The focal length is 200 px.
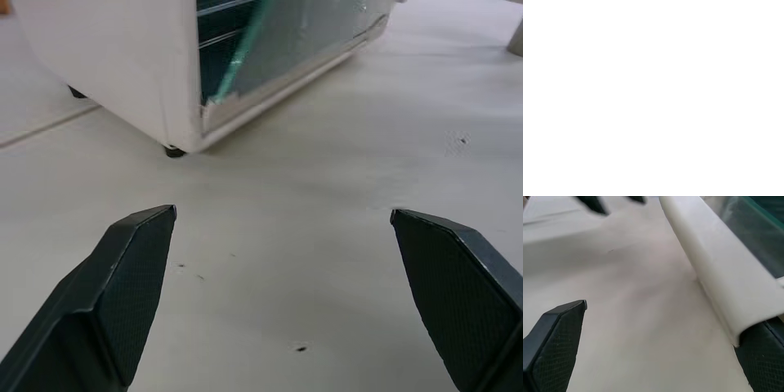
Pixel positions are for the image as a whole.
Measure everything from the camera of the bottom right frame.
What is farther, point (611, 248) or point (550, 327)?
point (611, 248)

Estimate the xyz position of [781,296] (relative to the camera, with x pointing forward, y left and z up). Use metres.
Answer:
(0.073, -0.047, -0.001)

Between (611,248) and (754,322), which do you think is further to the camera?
(611,248)

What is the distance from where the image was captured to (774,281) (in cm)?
7.7

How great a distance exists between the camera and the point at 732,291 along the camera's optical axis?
0.266ft

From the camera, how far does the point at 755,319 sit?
7.1 centimetres

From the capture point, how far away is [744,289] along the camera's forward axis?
7.9 centimetres

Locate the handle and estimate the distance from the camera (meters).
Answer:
[723,265], 0.093 meters

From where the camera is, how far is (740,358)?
0.083m

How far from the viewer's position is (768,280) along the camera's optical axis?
0.254ft

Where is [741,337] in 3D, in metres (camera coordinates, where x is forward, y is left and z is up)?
(0.081, -0.036, -0.017)

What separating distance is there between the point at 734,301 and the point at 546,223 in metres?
0.357

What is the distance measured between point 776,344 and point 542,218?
395mm

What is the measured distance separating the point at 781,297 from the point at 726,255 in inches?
1.27

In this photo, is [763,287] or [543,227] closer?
[763,287]

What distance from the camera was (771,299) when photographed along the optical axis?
7.3 cm

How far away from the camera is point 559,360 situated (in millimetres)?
67

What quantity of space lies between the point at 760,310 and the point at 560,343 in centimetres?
7.3
